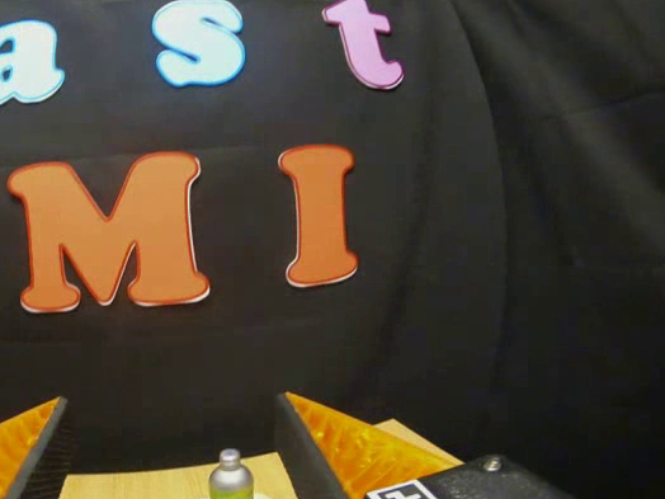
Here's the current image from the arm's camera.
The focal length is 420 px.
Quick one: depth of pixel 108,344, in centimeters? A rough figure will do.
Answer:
about 68 cm
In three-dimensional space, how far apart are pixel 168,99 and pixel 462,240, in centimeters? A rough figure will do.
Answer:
about 75 cm
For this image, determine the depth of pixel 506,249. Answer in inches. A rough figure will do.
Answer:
about 42 in
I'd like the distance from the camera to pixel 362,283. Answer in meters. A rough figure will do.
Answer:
about 0.88 m
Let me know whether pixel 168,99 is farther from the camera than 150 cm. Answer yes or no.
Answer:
no
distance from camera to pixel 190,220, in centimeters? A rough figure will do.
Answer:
about 72 cm
